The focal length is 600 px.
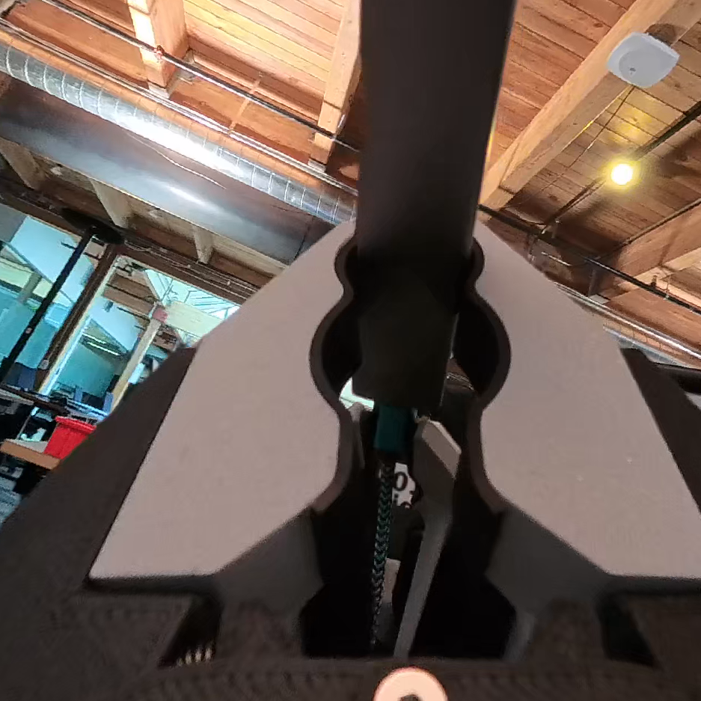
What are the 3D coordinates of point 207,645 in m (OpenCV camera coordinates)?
(-0.014, 0.030, 0.069)

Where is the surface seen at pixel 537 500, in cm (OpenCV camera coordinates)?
(2.3, 1.7, 7.1)

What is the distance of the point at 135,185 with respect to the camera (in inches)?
181.07

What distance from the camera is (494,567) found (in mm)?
74

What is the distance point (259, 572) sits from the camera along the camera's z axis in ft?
0.23

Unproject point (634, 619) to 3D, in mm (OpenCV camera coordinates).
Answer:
(29, 26, 60)

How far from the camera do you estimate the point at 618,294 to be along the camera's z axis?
443.5 centimetres

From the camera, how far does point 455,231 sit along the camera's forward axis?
10.5cm

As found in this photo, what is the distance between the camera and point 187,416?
0.09m

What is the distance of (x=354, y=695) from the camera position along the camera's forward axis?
5.4cm

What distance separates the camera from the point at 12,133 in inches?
179.37

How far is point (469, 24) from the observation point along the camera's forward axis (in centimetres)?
7.5
